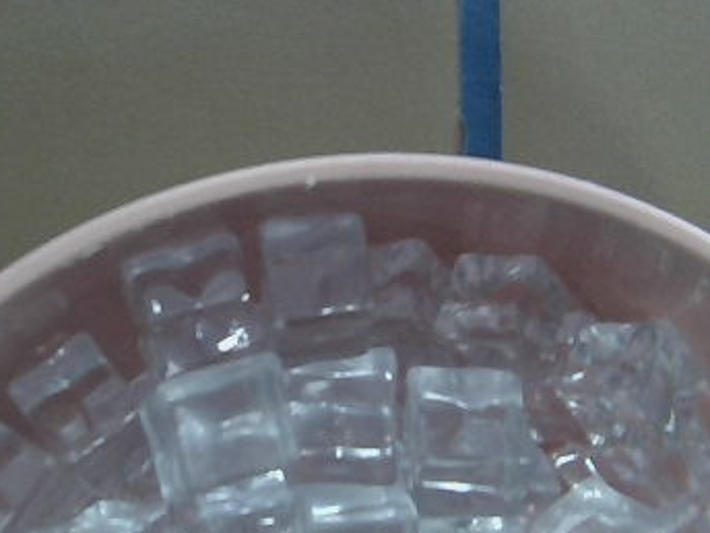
Between the surface at (663, 358) and the surface at (302, 102), what's closest to the camera? Format: JSON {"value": "surface at (663, 358)"}
Between the surface at (444, 19) and the surface at (432, 333), what's closest to the camera? Format: JSON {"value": "surface at (432, 333)"}
Between the surface at (308, 38) and the surface at (261, 391), what's closest to the camera? Format: JSON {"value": "surface at (261, 391)"}
Guess how far the surface at (188, 509) is from the lens. Report lengths in cm. Format: JSON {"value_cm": 17.2}
What's the length of the vector from the surface at (188, 509) to the surface at (444, 19) (cm)? Format: JSON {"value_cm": 13.2}
